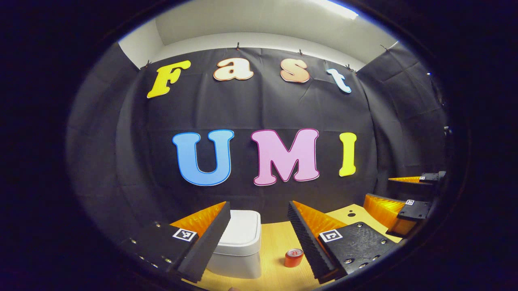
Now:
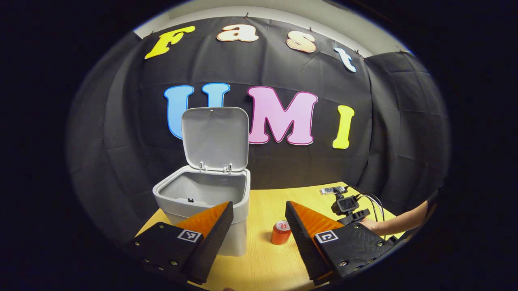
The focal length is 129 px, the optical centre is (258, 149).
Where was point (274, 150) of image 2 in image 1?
[282, 188]
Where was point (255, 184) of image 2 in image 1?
[267, 220]
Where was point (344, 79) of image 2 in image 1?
[341, 103]
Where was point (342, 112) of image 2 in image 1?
[345, 139]
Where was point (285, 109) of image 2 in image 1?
[288, 149]
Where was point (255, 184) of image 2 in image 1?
[268, 220]
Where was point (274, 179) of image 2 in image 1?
[286, 214]
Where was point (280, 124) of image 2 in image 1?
[286, 165]
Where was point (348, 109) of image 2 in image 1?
[350, 135]
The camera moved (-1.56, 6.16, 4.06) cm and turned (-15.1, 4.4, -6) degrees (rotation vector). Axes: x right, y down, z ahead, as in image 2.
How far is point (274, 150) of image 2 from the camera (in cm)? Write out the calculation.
Match in image 1: (282, 188)
Lens distortion: too large to triangulate
Depth ≈ 64.5 cm
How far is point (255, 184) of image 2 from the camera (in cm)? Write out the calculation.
Match in image 1: (268, 220)
Lens distortion: too large to triangulate
Depth ≈ 70.6 cm
